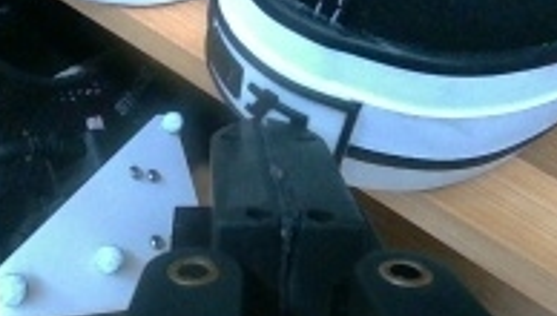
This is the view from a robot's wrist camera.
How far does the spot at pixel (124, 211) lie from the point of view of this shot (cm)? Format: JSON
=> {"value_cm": 16.2}
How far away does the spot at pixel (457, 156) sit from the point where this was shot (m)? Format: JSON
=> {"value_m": 0.114}
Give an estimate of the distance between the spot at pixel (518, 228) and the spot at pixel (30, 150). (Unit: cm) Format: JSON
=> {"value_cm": 13.1}
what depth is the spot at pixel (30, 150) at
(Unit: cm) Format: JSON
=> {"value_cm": 17.7}
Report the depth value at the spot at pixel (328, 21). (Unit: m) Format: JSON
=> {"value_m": 0.104}
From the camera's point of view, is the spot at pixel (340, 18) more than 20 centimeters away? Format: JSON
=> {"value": false}
